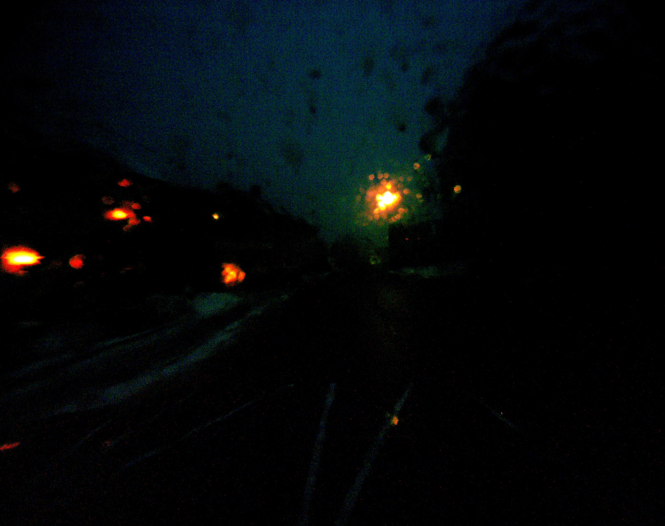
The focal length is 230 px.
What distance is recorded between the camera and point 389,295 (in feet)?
37.7

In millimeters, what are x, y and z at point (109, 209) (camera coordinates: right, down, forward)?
(-12274, -3058, 12797)

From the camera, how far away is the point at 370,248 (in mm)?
73691

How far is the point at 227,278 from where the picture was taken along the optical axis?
16229 millimetres

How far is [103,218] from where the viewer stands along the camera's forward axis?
12.0 metres

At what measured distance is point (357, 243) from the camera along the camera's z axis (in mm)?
67639

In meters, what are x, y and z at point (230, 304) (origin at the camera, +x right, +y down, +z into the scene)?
(-4.01, 1.51, 9.03)

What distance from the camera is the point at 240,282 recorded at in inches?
684

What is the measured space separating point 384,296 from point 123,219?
15269 millimetres

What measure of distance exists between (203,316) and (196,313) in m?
1.25

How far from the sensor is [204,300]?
31.9ft

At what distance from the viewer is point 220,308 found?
8.71 metres

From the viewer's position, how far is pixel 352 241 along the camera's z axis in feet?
223

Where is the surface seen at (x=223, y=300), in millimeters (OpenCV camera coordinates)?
(-4383, 1403, 9299)

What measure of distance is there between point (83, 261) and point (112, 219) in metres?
2.74

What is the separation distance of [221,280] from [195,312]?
25.2 feet
